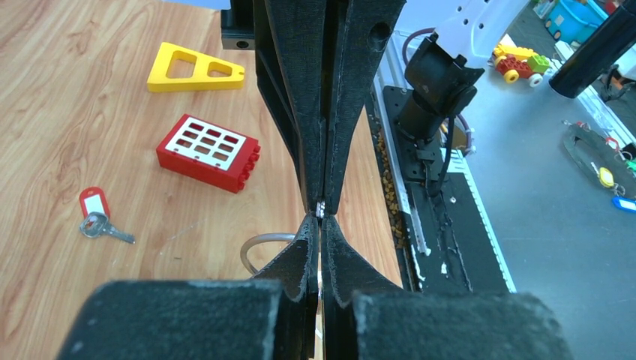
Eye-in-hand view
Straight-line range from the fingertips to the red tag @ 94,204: 29.7 centimeters.
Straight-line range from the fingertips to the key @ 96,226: 28.1 centimeters.
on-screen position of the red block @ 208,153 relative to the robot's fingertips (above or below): Above.
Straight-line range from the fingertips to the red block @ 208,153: 25.6 centimeters.
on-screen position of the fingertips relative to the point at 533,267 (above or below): Above.
